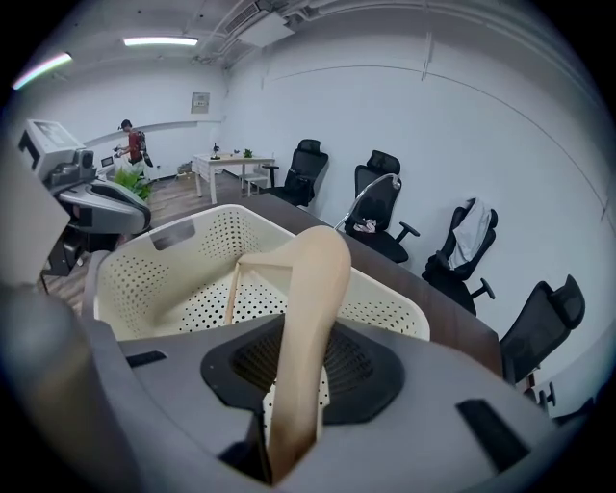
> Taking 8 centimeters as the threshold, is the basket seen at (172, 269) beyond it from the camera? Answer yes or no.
yes
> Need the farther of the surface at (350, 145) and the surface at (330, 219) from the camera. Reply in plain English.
The surface at (330, 219), by depth.
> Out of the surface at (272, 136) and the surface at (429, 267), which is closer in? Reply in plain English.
Should be the surface at (429, 267).
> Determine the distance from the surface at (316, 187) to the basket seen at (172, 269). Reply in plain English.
My estimate is 199 centimeters.
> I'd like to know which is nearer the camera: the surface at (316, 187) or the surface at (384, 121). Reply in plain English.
The surface at (384, 121) is closest.
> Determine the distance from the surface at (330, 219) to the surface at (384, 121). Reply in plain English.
Best guess: 132 centimeters.
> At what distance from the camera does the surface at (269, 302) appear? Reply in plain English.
The camera is 27 centimeters from the surface at (269, 302).
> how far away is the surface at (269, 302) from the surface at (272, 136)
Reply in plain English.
Roughly 271 centimeters in a straight line.
